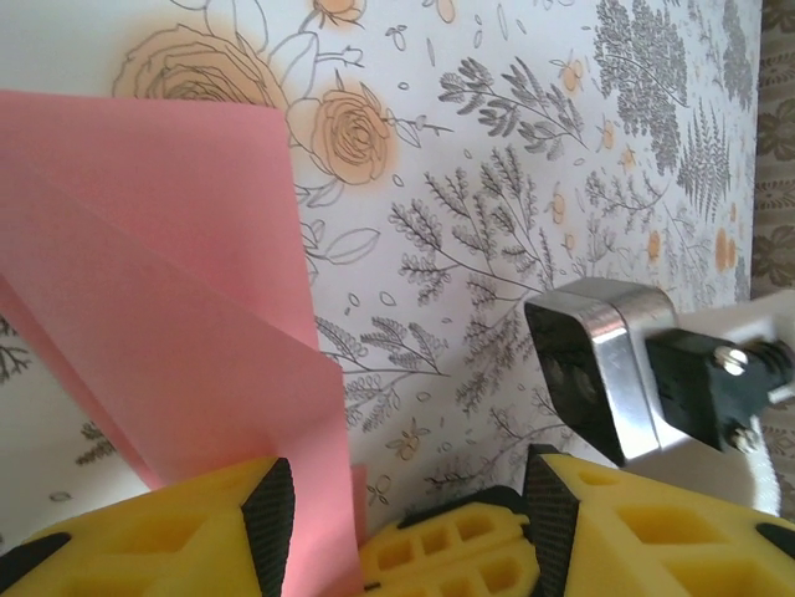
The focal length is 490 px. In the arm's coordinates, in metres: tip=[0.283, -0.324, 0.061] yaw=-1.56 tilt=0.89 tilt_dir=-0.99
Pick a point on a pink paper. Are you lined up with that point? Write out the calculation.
Pink paper: at (155, 285)
Where the gripper would land if it went straight down: (339, 451)
Gap right in the picture ≈ -0.037 m
Gap up in the picture ≈ 0.037 m
Picture right, in the arm's axes = (cos(yaw), sin(yaw)) = (cos(-1.56), sin(-1.56)) = (0.011, -1.000)
Picture up, in the arm's axes = (-sin(yaw), cos(yaw)) = (1.000, 0.011)
Move = gap right × picture right + gap up × picture up = -0.037 × (0.011, -1.000) + 0.037 × (1.000, 0.011) = (0.037, 0.037) m
Goal = tip + move = (0.283, -0.324) + (0.037, 0.037) = (0.320, -0.287) m
Length of the move = √(0.037² + 0.037²) = 0.052 m
Lined up (within 0.02 m)? 0.052 ≥ 0.02, so no
